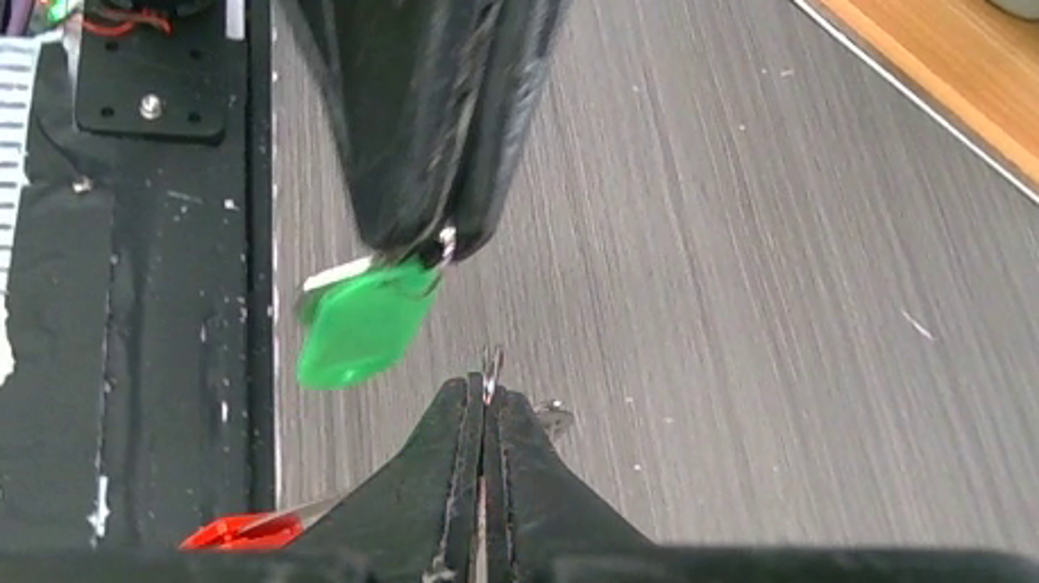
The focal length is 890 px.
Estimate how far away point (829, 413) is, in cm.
47.9
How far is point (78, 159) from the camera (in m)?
0.416
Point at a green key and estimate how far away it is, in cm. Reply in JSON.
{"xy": [361, 309], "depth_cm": 15.0}
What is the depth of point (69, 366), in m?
0.375
